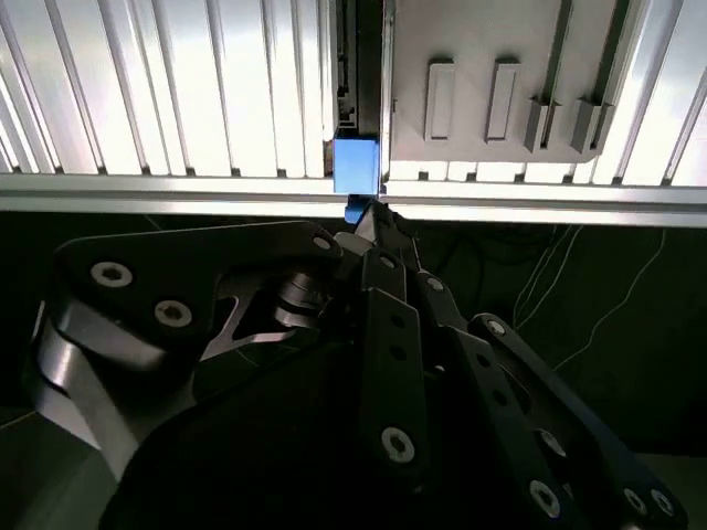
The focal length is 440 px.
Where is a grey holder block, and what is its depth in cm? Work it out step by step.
Location: (594, 118)
Edge pixels: (587, 151), (598, 105)
Size in the image = sqrt((598 - 587)**2 + (151 - 105)**2) = 47 px
Real size ~ 3.2 cm
Depth = focal length * real size / size in the image = 440 * 3.2 / 47 = 30.0 cm
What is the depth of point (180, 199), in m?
0.389
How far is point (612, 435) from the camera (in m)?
0.095
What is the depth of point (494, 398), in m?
0.083
